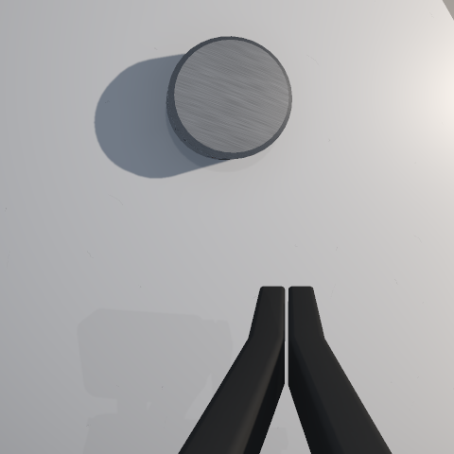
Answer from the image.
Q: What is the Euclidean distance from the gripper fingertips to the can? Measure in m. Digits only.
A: 0.171
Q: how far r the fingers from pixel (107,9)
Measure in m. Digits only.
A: 0.256
